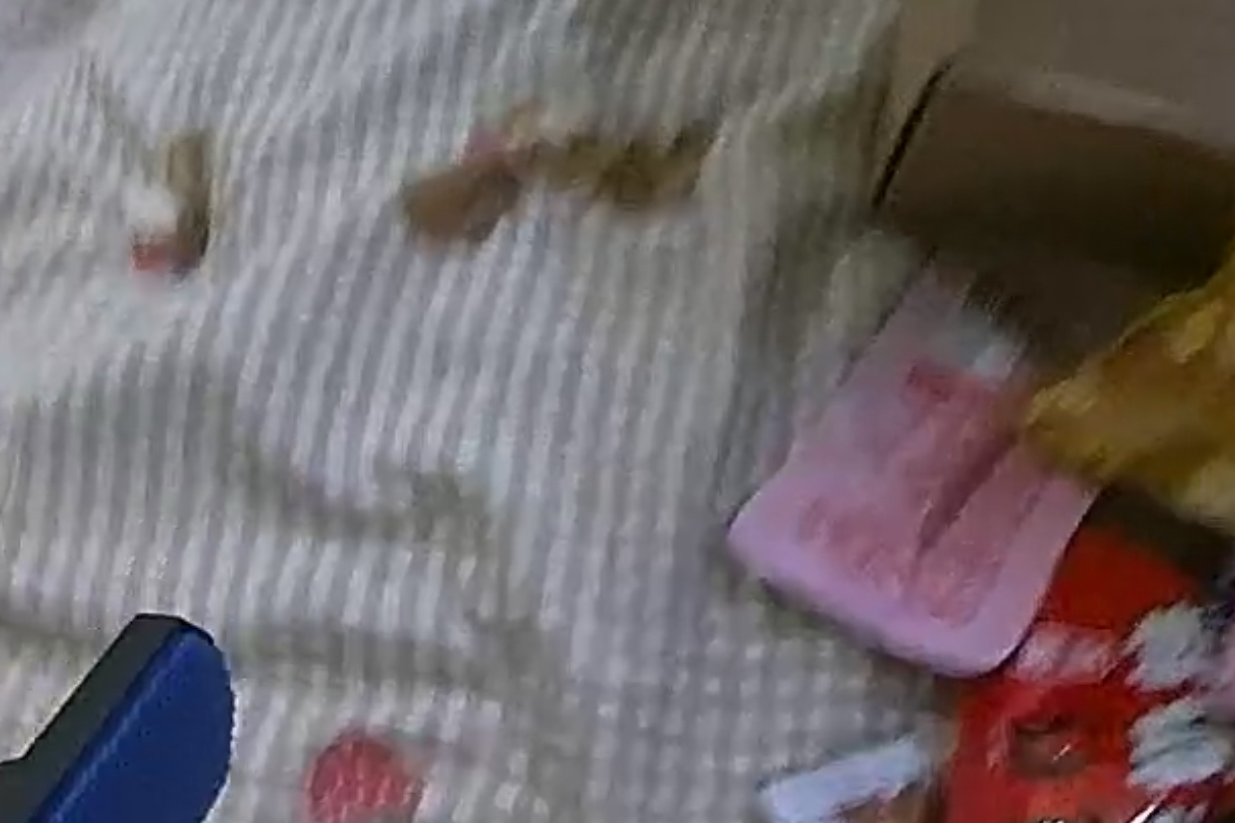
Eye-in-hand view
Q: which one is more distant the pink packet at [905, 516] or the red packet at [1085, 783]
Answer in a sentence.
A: Of the pink packet at [905, 516] and the red packet at [1085, 783], the one with the larger depth is the pink packet.
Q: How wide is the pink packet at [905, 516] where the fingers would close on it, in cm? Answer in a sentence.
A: A gripper closing on the pink packet at [905, 516] needs an opening of about 5.7 centimetres.
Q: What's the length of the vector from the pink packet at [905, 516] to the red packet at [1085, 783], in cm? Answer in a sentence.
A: The direct distance between the pink packet at [905, 516] and the red packet at [1085, 783] works out to 6.8 centimetres.
